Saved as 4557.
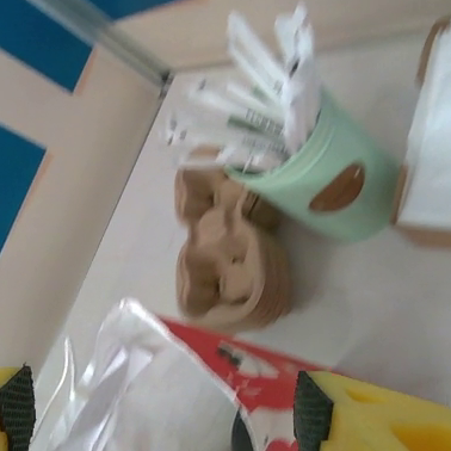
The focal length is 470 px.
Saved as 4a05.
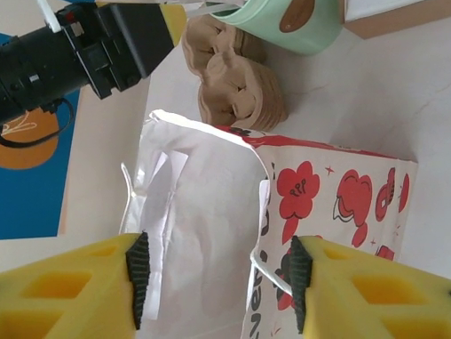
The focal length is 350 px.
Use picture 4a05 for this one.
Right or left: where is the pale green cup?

Right

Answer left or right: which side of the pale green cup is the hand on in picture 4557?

Left

